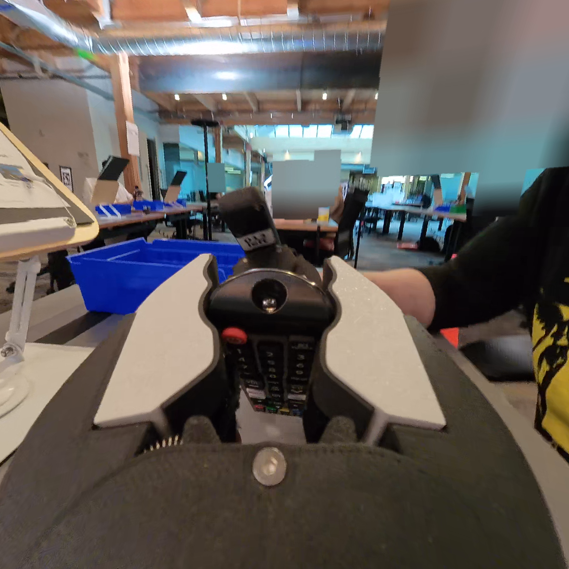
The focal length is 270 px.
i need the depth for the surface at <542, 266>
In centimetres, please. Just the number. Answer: 35.0
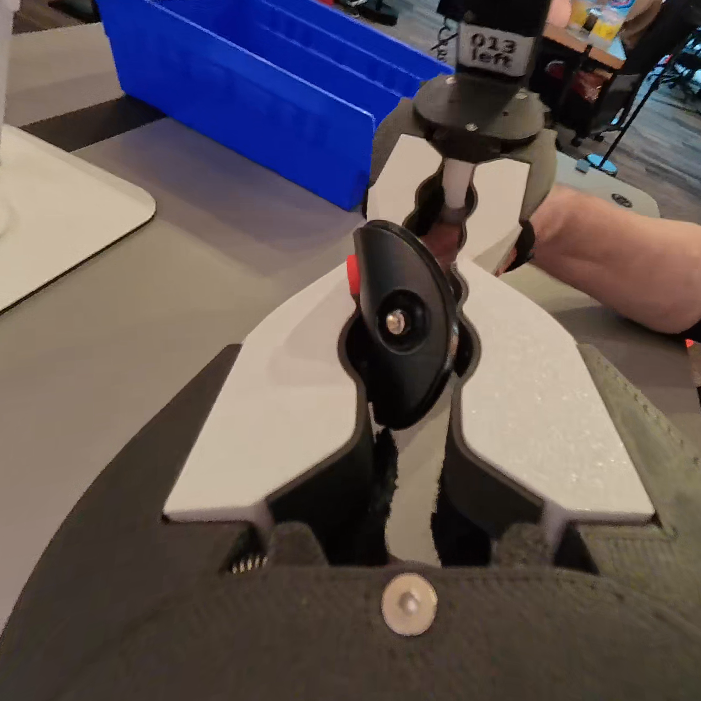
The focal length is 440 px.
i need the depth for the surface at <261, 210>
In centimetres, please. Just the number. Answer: 38.8
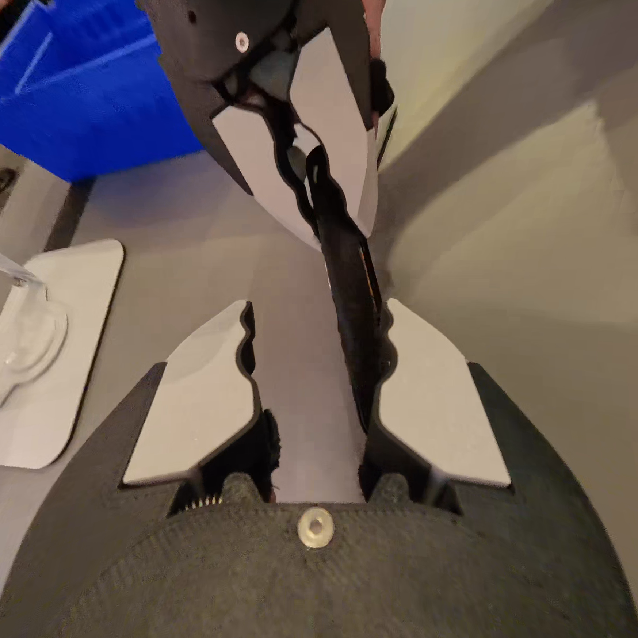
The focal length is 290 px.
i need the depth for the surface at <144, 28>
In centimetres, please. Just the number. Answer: 38.7
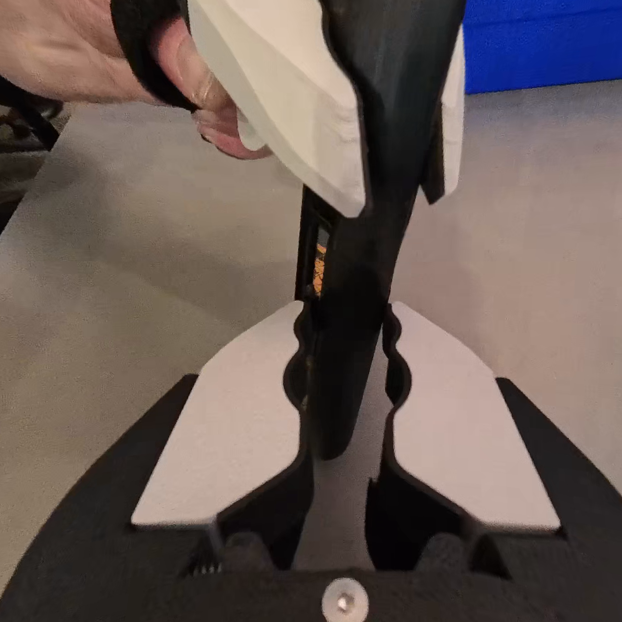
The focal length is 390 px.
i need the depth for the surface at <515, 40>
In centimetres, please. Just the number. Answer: 27.6
